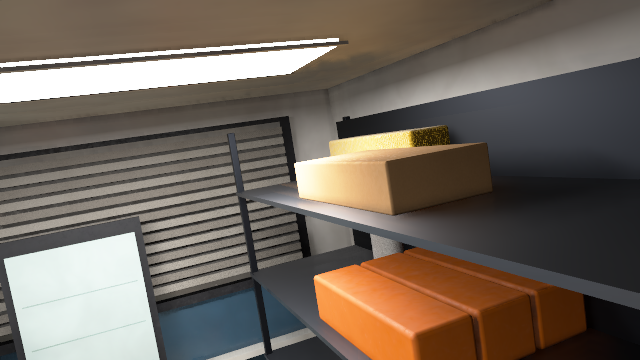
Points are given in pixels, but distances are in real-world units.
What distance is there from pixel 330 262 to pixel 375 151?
1.238m

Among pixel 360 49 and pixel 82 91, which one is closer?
pixel 82 91

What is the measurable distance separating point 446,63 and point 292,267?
1.656m

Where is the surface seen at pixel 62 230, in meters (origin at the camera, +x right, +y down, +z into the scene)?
(-1.829, 0.359, 3.310)

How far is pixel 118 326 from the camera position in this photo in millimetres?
3291

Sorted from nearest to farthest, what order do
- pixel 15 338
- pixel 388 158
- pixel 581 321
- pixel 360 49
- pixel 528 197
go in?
pixel 528 197, pixel 388 158, pixel 581 321, pixel 360 49, pixel 15 338

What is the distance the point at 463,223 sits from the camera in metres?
1.255

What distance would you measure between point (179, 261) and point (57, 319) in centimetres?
88.5

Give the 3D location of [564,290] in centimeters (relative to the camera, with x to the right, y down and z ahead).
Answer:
(86.8, 39.2, 165.4)

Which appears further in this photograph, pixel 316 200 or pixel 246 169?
pixel 246 169

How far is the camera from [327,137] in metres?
4.243

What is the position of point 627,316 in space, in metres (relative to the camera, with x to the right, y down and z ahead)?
(1.052, 0.467, 1.595)

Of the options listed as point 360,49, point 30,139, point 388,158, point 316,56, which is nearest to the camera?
point 388,158

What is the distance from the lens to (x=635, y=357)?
1.505m

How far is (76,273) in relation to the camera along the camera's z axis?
3.181m

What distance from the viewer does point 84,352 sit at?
3.214 meters

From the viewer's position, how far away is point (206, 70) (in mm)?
2178

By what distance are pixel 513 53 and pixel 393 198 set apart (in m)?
1.196

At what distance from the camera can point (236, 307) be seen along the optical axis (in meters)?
3.920

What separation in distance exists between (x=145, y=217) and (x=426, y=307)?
8.353ft

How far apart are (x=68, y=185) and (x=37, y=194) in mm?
201

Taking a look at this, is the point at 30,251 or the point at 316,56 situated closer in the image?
the point at 316,56

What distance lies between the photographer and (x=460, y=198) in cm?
159.6
